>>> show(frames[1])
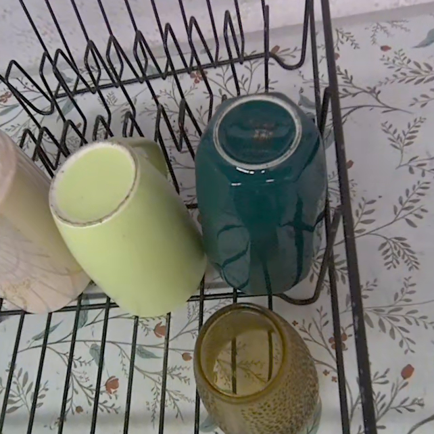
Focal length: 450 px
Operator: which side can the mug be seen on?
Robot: left
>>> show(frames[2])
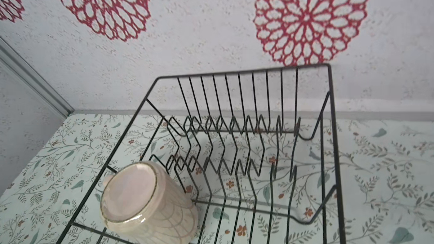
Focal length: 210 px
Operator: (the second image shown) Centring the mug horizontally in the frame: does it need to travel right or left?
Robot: right
